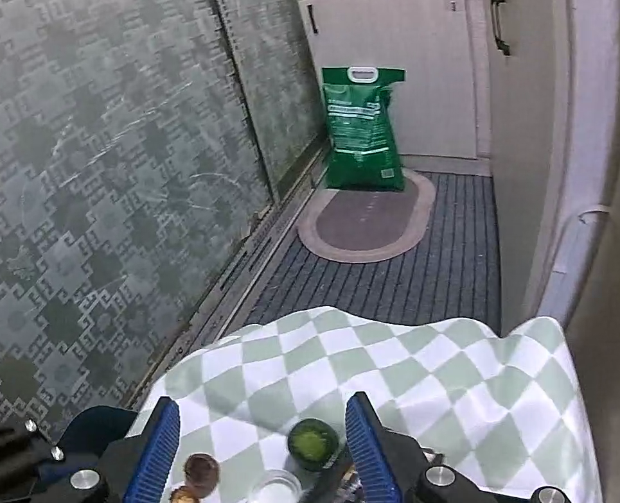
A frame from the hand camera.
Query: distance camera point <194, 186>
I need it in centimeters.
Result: around 77.0 cm
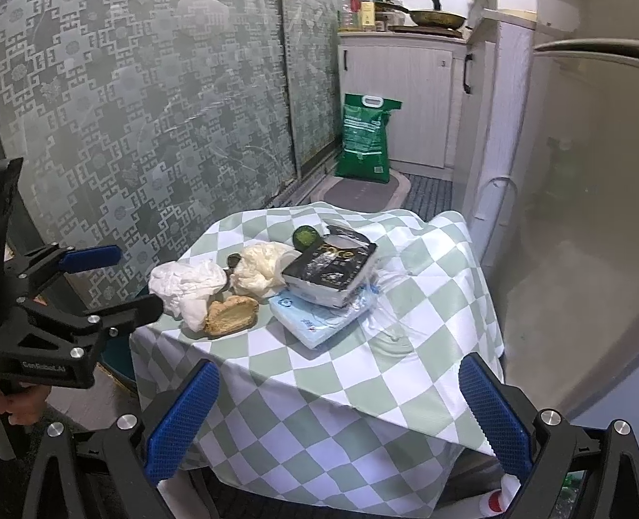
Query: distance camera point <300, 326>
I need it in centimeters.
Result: around 20.6 cm
